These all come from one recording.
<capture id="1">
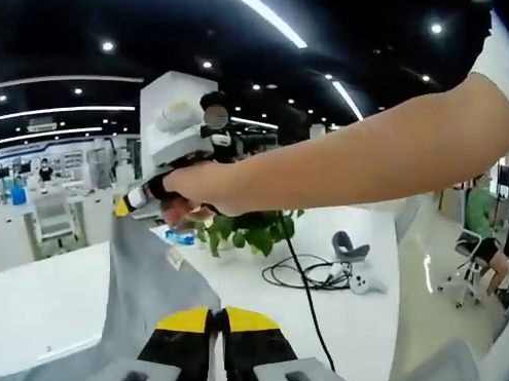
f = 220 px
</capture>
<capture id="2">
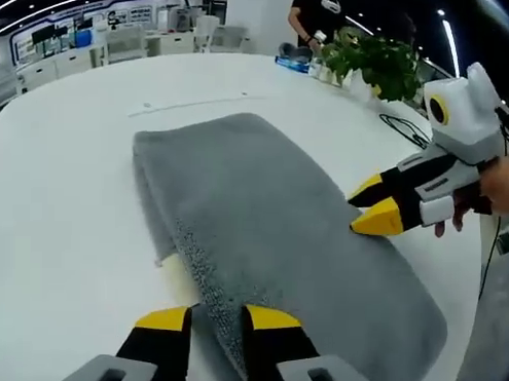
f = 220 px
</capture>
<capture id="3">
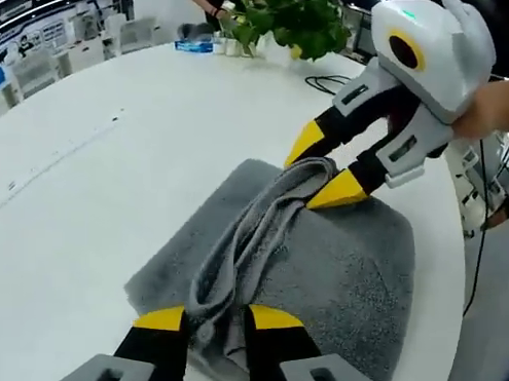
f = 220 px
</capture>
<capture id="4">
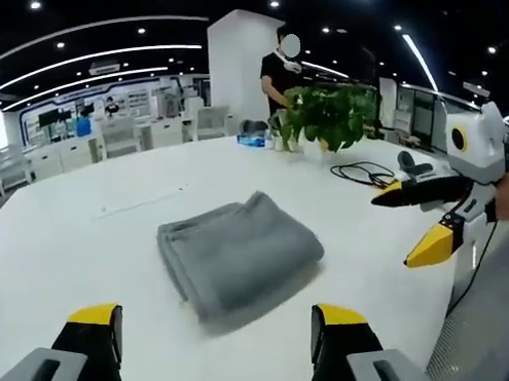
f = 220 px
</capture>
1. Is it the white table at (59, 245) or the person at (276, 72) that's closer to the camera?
The white table.
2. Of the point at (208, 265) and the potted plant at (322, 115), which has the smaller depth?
The point at (208, 265).
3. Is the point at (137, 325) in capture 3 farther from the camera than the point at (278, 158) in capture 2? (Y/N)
N.
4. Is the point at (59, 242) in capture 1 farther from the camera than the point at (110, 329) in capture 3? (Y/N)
Y.
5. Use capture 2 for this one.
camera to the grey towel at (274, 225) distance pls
~16 cm.
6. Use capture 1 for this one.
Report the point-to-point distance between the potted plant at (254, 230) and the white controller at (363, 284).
~40 cm.
